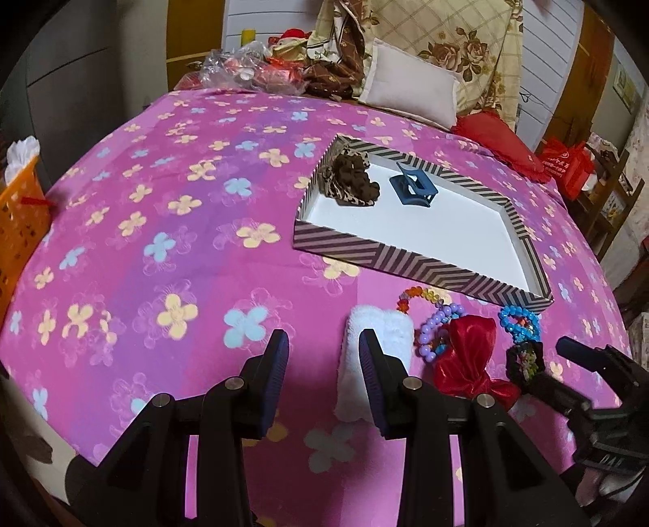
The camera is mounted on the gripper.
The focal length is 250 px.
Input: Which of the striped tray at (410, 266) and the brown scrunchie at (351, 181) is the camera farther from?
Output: brown scrunchie
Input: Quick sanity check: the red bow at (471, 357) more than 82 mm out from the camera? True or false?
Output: true
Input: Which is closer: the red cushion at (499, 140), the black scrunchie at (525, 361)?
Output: black scrunchie
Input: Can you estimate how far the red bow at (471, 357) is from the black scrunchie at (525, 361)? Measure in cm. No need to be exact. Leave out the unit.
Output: 10
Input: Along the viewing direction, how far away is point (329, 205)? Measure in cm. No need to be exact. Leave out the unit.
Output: 29
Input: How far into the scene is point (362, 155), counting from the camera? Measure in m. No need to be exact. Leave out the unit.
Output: 0.35
